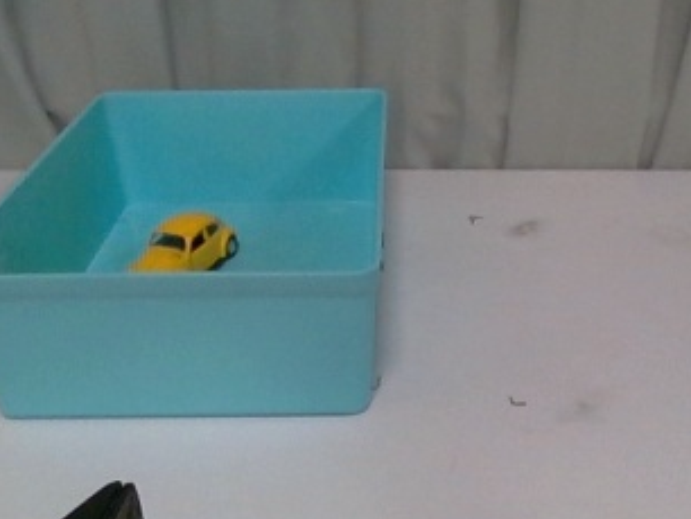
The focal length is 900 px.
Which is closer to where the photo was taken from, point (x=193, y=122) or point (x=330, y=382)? point (x=330, y=382)
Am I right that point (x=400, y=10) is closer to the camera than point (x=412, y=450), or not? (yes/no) no
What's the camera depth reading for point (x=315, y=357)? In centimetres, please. 48.8 cm
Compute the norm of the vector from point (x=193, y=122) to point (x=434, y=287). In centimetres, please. 24.1 cm
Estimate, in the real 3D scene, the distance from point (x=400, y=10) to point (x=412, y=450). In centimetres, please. 37.0 cm
